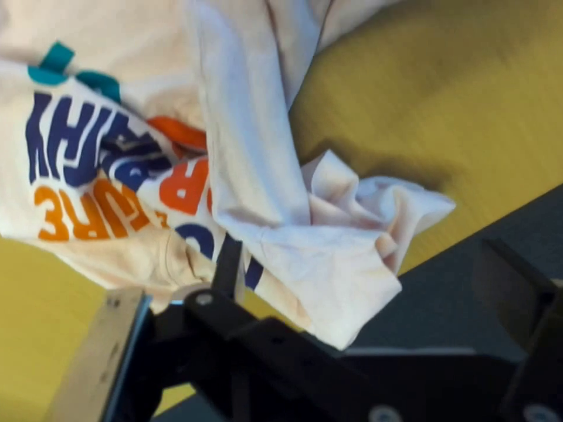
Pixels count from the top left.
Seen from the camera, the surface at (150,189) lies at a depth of 26 centimetres.
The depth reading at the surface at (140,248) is 30 centimetres.
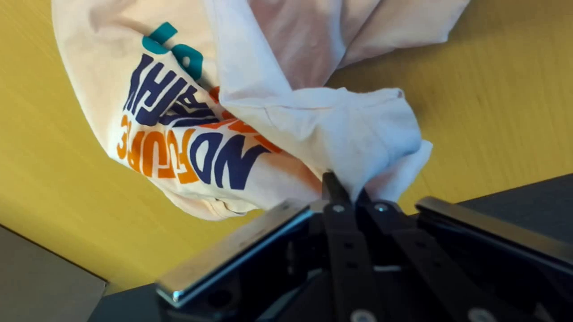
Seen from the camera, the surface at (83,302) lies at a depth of 51 centimetres.
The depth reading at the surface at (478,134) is 28 centimetres.
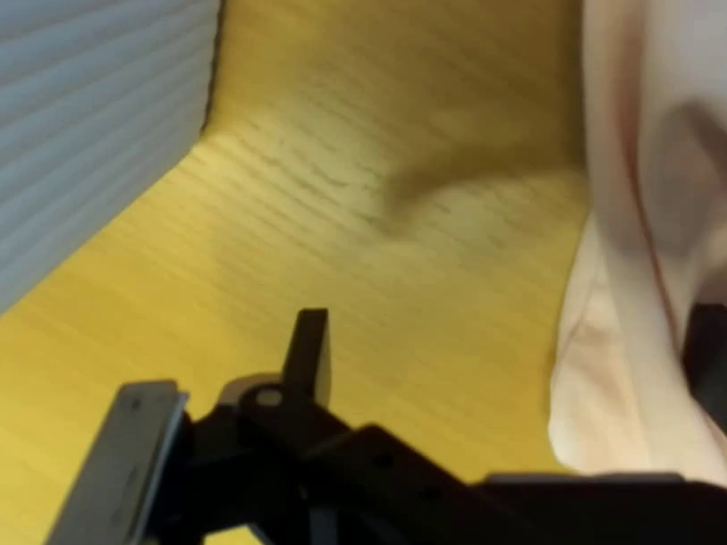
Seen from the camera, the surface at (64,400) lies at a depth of 26 centimetres.
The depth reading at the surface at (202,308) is 22 centimetres.
